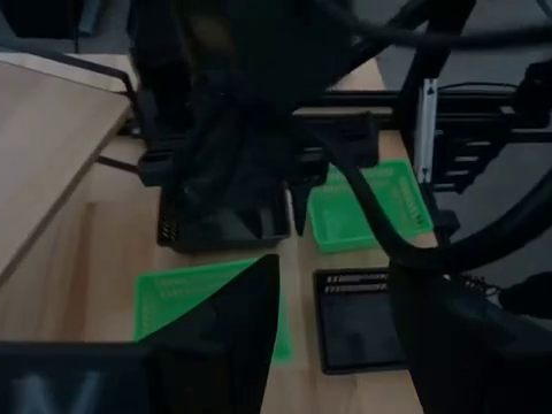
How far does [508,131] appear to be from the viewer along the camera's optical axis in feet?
2.093

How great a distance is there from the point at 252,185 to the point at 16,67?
14.76 inches

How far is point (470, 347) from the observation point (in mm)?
63

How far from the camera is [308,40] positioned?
0.540ft

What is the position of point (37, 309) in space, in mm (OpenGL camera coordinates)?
(-269, -117, -440)

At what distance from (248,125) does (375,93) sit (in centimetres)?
48.0

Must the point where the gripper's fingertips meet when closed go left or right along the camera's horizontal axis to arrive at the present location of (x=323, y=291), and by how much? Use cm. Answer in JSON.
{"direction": "right", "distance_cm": 3.9}

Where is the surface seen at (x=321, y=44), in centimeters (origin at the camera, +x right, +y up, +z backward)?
(2.1, 7.3, -16.7)

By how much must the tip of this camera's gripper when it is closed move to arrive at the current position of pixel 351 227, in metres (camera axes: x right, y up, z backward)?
(0.087, -0.008, -0.408)

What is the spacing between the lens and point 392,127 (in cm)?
61.9

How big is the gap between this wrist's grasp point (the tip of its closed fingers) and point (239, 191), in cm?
13.3

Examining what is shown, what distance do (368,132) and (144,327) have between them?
31.2 centimetres

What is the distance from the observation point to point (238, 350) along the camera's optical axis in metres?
0.062

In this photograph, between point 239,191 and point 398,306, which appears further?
point 239,191

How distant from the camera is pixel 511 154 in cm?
177.7

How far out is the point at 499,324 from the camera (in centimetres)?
6.3

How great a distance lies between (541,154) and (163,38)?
2.006 metres

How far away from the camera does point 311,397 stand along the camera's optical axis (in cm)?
40.2

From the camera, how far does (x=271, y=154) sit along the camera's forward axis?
8.69 inches

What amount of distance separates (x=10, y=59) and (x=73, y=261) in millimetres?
243

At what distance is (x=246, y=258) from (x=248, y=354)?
0.419 metres

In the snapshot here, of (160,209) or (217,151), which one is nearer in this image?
(217,151)

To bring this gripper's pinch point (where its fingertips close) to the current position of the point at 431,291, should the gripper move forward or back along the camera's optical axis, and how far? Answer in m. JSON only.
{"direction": "back", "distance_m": 0.029}

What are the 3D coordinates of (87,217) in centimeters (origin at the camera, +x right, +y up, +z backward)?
(-24.4, -1.4, -50.5)

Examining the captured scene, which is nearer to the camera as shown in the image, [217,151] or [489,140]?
[217,151]

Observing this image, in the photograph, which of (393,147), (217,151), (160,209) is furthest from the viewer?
(393,147)

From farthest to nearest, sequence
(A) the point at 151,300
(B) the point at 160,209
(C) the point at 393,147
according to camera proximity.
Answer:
(C) the point at 393,147, (B) the point at 160,209, (A) the point at 151,300
